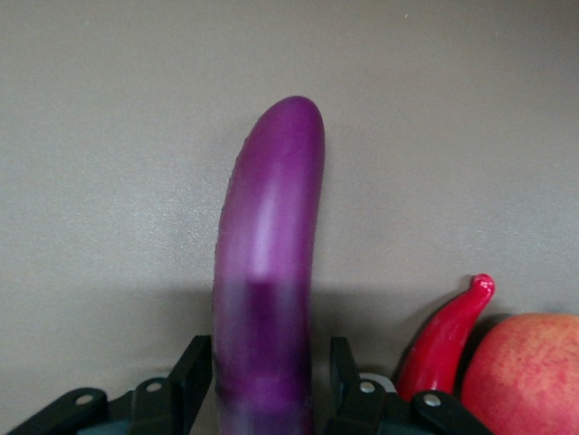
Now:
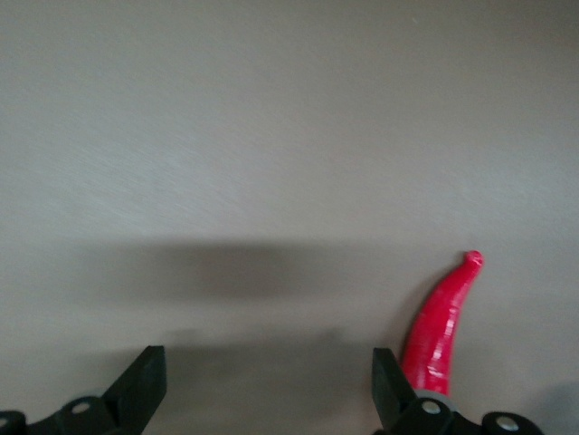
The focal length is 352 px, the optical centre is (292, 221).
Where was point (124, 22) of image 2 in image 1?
[84, 13]
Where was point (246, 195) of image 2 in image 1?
[201, 195]
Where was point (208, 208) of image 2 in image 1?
[157, 208]
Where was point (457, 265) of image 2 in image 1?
[463, 290]
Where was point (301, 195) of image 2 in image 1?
hidden
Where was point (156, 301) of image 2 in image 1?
[87, 310]
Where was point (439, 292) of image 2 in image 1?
[435, 323]
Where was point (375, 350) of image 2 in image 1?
on the gripper
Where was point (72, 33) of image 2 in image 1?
[29, 23]
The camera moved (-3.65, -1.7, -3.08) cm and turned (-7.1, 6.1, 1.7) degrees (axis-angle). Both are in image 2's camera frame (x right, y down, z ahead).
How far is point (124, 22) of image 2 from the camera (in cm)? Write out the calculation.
Same point in image 1: (84, 13)
Lens distortion: small
Without the rotation = (84, 13) rotated by (7.1, -6.1, -1.7) degrees = (-1, -63)
Disparity in x = -1 − 124 = -125 px
Pixels from centre = -1 − 292 = -293 px
Depth = (focal length × move right − pixels from centre × move ahead) / disparity = (352 × (-3.65) − (-293) × (-3.08)) / (-125) = (-1284.8 − 902.44) / (-125) = -2187.24 / (-125) = 17.5 cm
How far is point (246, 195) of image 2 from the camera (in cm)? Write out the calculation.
Same point in image 1: (201, 195)
Lens distortion: small
Without the rotation = (201, 195) rotated by (7.1, -6.1, -1.7) degrees = (156, 152)
Disparity in x = 156 − 246 = -90 px
Pixels from centre = 156 − 292 = -136 px
Depth = (focal length × move right − pixels from centre × move ahead) / disparity = (352 × (-3.65) − (-136) × (-3.08)) / (-90) = (-1284.8 − 418.88) / (-90) = -1703.68 / (-90) = 18.9 cm
